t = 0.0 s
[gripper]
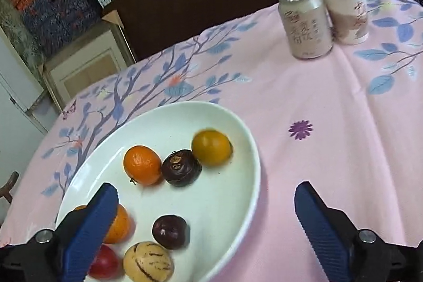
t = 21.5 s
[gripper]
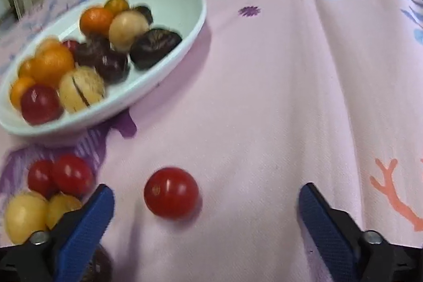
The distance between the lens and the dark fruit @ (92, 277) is 0.104 m.
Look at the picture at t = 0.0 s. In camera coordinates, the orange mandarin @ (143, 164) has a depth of 0.252 m.
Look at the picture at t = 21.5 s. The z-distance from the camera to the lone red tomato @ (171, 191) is 0.123 m.
